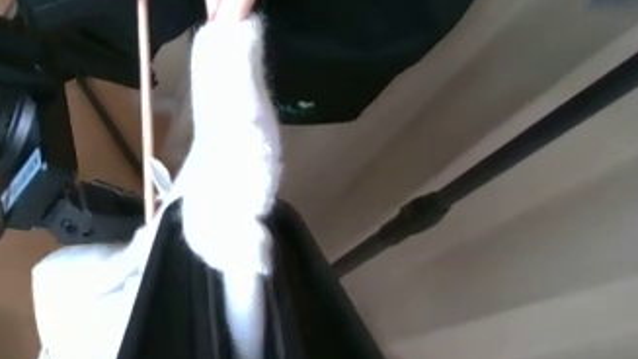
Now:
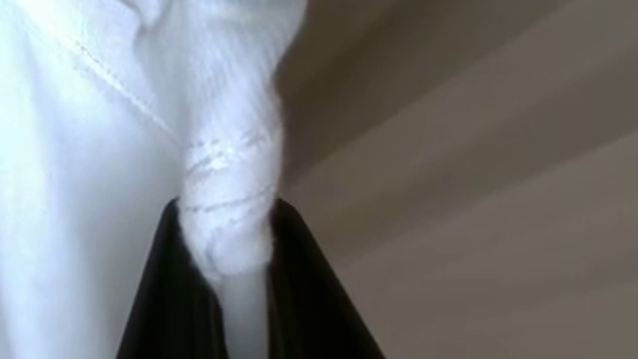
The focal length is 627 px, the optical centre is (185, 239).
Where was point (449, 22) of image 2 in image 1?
[600, 234]
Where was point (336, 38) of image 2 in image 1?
[486, 220]
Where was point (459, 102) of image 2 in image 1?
[603, 306]
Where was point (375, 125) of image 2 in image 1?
[515, 305]
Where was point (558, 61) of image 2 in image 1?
out of view
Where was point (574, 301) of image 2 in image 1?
out of view
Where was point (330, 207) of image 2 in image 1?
out of view
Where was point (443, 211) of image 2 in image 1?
out of view
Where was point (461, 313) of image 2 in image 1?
out of view
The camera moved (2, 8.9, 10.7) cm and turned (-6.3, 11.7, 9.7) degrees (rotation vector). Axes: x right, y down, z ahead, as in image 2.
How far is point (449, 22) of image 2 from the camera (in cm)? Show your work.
In image 1: (600, 234)
Lens distortion: small
Corrected for the turn = (600, 234) rotated by (6.3, -11.7, -9.7) degrees = (428, 115)
Parallax in y = 115 - 22 = 93 px
Pixels from centre = 115 - 239 = -124 px
Depth = (focal length * move down - pixels from centre * move ahead) / parallax = (627 * 8.9 - (-124) * 10.7) / 93 = (5580.3 - (-1326.8)) / 93 = 6907.1 / 93 = 74.3 cm
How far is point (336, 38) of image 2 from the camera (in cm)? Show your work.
In image 1: (486, 220)
Lens distortion: small
Corrected for the turn = (486, 220) rotated by (6.3, -11.7, -9.7) degrees = (331, 117)
Parallax in y = 117 - 38 = 79 px
Pixels from centre = 117 - 239 = -122 px
Depth = (focal length * move down - pixels from centre * move ahead) / parallax = (627 * 8.9 - (-122) * 10.7) / 79 = (5580.3 - (-1305.4)) / 79 = 6885.7 / 79 = 87.2 cm
